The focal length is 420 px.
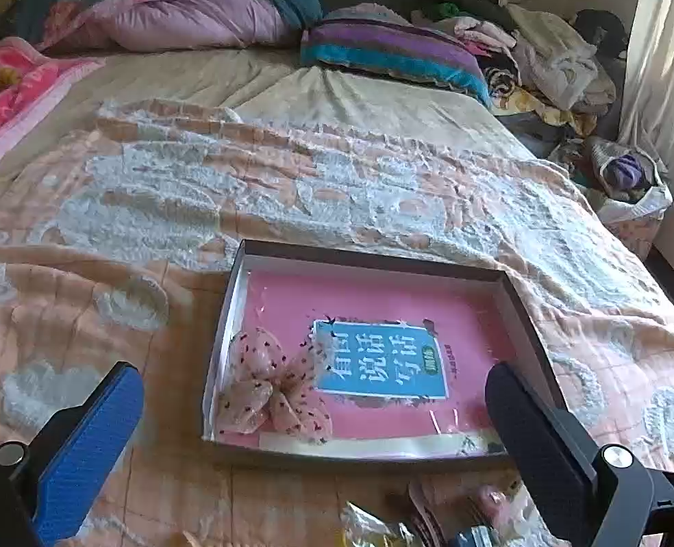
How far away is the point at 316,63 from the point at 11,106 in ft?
2.734

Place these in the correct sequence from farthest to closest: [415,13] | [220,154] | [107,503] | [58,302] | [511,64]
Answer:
[415,13]
[511,64]
[220,154]
[58,302]
[107,503]

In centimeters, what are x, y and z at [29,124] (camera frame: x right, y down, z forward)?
(-58.3, -27.9, 60.9)

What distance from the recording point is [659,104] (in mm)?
1365

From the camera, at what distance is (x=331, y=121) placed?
0.823 m

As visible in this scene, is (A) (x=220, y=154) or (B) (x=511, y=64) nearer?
(A) (x=220, y=154)

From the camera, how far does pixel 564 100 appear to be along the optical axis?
153.0cm

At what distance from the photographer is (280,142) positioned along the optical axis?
0.669 m

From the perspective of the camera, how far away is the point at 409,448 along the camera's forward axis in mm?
317

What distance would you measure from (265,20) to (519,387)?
1335 mm

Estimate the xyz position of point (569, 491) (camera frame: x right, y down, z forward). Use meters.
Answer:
(0.047, 0.044, 0.068)

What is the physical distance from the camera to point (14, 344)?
0.300 m

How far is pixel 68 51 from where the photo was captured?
951mm

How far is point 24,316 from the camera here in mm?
320

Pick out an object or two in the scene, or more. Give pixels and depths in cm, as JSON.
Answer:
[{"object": "blue label", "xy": [381, 368], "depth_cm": 37.2}, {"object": "orange blanket", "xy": [52, 337], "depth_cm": 31.6}, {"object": "shallow tray", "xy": [222, 337], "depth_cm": 33.6}, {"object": "spotted fabric bow", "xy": [275, 391], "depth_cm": 31.5}]

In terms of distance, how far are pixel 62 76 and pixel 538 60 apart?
1761 mm

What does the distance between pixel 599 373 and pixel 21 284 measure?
63.4cm

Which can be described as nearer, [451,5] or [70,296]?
[70,296]
